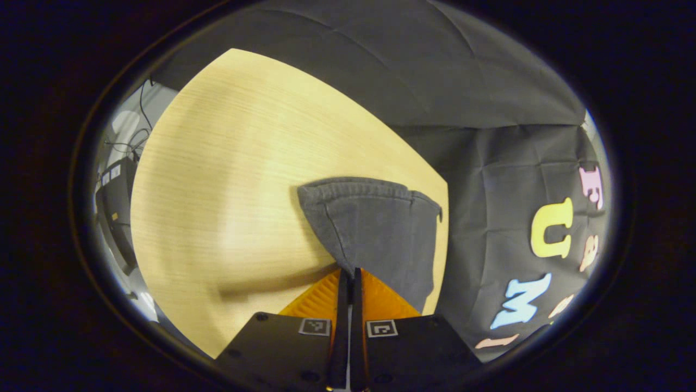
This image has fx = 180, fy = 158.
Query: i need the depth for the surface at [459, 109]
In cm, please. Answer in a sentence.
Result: The camera sees the surface at [459, 109] at a depth of 68.0 cm.
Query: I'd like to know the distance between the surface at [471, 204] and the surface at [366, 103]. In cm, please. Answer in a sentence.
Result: The surface at [471, 204] and the surface at [366, 103] are 82.5 cm apart.
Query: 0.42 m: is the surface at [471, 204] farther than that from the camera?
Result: yep
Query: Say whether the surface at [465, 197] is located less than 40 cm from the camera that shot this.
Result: nope
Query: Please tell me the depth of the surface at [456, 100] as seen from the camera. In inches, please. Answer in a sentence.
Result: The camera is separated from the surface at [456, 100] by 24.2 in.
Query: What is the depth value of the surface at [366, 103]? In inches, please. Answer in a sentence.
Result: Measured from the camera, the surface at [366, 103] is 30.7 in away.
